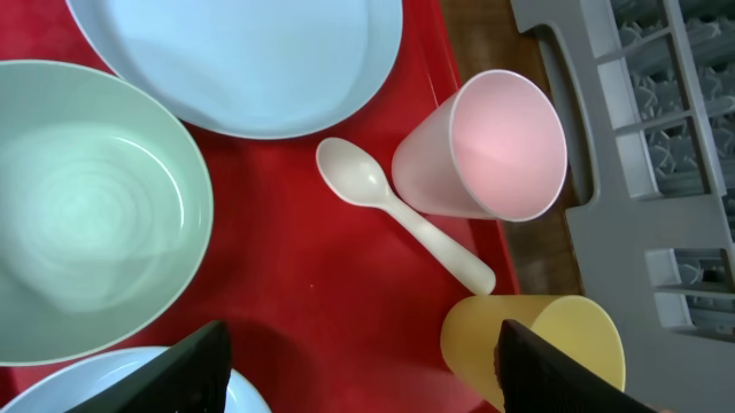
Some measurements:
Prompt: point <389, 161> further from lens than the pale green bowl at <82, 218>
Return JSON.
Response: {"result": true}

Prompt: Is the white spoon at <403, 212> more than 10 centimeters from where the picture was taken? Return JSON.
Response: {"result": true}

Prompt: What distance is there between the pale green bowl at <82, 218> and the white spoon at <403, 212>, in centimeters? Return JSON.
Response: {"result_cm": 17.7}

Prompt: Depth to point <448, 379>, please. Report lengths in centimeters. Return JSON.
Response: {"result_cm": 25.2}

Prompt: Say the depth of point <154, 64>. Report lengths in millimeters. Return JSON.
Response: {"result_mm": 202}

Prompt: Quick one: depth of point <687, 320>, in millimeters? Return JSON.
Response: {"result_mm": 242}

